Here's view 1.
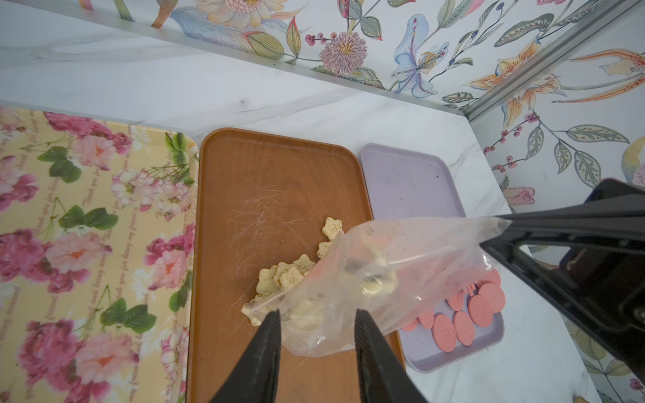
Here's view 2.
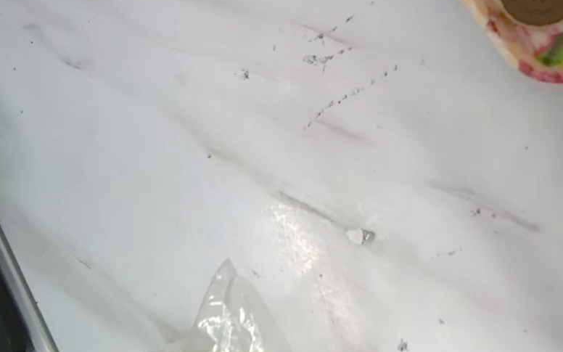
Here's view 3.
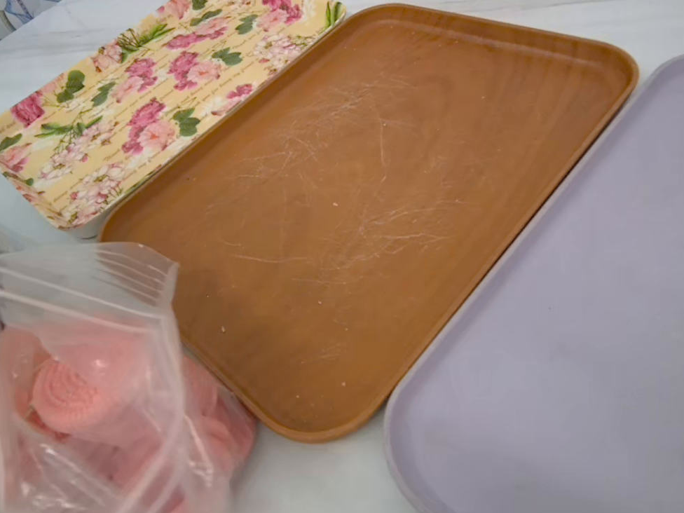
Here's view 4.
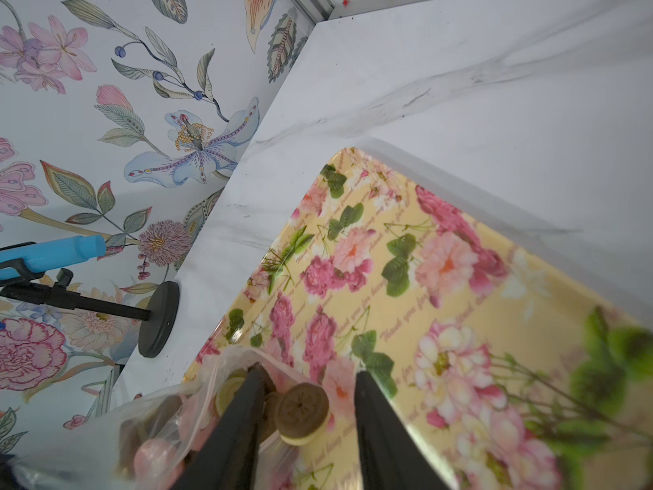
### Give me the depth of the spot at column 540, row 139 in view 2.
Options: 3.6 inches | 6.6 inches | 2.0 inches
6.6 inches

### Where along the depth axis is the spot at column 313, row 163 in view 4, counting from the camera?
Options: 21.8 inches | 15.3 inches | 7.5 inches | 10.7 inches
10.7 inches

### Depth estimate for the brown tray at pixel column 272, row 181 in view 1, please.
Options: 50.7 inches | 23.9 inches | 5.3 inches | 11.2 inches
11.2 inches

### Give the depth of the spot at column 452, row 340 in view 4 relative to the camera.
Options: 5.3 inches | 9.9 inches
5.3 inches

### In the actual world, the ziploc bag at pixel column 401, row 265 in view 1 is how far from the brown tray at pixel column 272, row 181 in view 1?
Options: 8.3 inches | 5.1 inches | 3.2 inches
8.3 inches

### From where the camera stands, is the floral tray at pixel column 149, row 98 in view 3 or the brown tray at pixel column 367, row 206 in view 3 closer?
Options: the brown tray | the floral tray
the brown tray

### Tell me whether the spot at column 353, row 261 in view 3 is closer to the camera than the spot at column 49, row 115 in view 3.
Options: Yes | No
Yes

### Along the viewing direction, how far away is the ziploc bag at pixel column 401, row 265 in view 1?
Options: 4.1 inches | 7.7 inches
4.1 inches

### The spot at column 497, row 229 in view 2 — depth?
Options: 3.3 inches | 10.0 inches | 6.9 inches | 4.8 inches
6.9 inches

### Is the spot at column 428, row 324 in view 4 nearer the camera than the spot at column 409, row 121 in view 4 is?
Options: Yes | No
Yes

